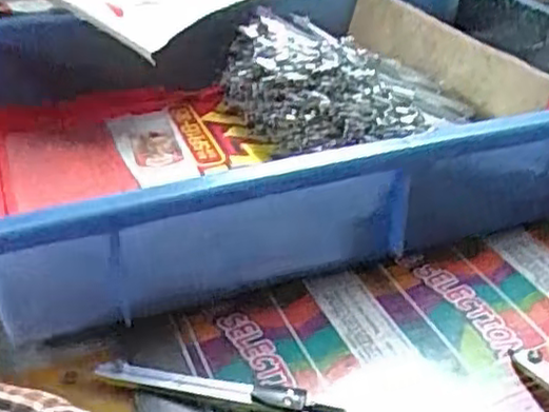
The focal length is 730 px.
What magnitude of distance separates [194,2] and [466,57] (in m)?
0.235

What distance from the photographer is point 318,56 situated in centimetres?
46.7

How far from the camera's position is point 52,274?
328 millimetres

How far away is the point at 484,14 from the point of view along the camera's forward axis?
0.600 meters

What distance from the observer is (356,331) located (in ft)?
1.183

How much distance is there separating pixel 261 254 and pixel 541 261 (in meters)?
0.158

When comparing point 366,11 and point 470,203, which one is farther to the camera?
point 366,11

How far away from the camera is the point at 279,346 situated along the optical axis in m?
0.350

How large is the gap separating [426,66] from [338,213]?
0.641 feet

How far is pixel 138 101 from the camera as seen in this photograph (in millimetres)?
558

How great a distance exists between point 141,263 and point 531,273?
0.686 ft

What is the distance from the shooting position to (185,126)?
55.8 centimetres

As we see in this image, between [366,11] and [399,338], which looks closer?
[399,338]

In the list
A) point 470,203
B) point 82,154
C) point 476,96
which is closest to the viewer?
point 470,203

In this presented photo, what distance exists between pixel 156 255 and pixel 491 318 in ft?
0.558

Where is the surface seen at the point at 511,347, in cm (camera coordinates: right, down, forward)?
(11.5, 6.8, 34.8)

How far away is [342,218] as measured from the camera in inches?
14.72

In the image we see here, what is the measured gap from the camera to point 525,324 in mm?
363

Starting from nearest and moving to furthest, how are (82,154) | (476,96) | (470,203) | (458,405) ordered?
1. (458,405)
2. (470,203)
3. (476,96)
4. (82,154)

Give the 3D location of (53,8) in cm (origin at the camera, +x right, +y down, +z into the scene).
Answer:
(-16.1, -14.3, 53.8)

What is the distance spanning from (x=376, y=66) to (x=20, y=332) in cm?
24.5

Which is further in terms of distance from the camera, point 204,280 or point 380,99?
point 380,99

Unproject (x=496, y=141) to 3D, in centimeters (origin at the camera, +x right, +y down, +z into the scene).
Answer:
(11.5, -3.3, 37.6)
